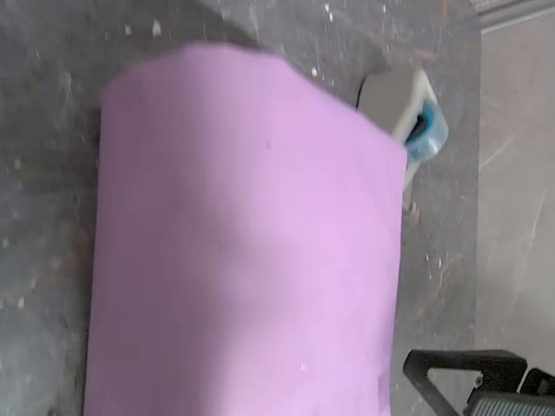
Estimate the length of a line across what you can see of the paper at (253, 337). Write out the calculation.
Actual size ≈ 13.9 cm
Endpoints: (89, 328), (392, 345)
Size in pixels = √((392 − 89)² + (345 − 328)²) = 303 px
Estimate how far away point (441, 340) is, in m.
0.514
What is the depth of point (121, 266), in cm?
14.4
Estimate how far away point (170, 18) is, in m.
0.198
